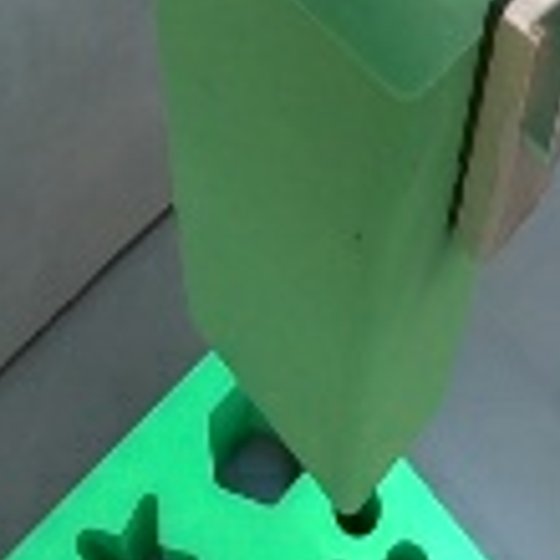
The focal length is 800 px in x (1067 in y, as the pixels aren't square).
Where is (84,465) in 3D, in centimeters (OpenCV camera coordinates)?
(-10.3, 7.3, 42.8)

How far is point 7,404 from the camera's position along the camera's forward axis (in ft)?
1.458

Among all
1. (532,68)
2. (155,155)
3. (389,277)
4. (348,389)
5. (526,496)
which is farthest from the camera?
(155,155)

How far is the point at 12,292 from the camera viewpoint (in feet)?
1.449

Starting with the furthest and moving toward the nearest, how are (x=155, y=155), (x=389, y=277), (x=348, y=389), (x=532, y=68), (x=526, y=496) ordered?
1. (x=155, y=155)
2. (x=526, y=496)
3. (x=348, y=389)
4. (x=389, y=277)
5. (x=532, y=68)

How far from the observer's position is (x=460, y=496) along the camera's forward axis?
0.416m

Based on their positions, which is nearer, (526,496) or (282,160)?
(282,160)

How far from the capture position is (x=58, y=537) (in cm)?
36.1

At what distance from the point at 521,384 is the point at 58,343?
26.2 centimetres

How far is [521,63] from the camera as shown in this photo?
0.347 ft

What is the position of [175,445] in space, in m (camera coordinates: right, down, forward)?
(-0.049, 0.058, 0.379)

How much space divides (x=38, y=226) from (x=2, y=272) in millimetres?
27

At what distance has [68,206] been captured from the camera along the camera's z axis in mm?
455

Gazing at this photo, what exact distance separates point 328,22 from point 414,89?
0.014m

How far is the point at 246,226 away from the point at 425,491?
0.238m

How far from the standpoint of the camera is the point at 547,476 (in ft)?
1.377

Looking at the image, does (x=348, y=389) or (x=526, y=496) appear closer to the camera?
(x=348, y=389)

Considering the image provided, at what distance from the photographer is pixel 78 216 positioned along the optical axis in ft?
1.510

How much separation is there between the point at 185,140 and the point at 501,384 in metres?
0.327

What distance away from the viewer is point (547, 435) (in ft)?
1.410

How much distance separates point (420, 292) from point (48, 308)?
354 millimetres

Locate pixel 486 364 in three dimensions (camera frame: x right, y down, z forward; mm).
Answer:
(117, 35, 449)

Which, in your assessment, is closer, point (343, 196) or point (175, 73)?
point (343, 196)
